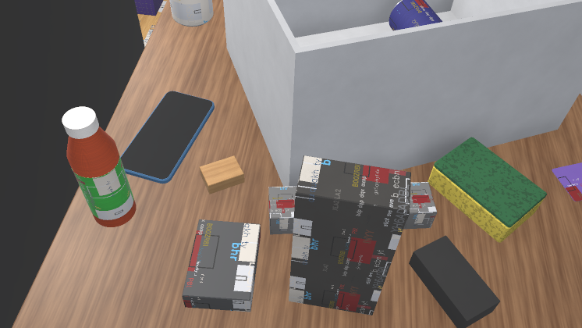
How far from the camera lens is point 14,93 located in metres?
0.868

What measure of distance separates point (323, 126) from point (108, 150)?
0.218 meters

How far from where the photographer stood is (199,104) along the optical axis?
0.724 meters

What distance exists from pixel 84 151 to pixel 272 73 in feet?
0.672

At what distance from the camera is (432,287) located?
1.821 feet

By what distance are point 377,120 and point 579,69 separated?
10.77 inches

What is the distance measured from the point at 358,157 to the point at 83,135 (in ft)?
0.983

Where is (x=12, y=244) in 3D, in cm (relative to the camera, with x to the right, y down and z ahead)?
(-47.2, 13.5, 91.0)

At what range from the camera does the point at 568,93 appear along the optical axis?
2.184 ft

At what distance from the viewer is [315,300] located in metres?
0.539

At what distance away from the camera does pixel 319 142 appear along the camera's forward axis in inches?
22.60

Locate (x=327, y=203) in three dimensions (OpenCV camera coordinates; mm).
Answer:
(28, 31, 409)

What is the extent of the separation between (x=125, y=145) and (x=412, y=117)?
36.2 cm

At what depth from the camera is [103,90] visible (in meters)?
1.206

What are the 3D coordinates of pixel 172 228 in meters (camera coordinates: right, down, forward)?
(-0.135, 0.073, 0.605)

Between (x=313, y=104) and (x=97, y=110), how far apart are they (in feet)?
2.633

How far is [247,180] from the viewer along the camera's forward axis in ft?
2.143

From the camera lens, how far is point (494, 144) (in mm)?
700
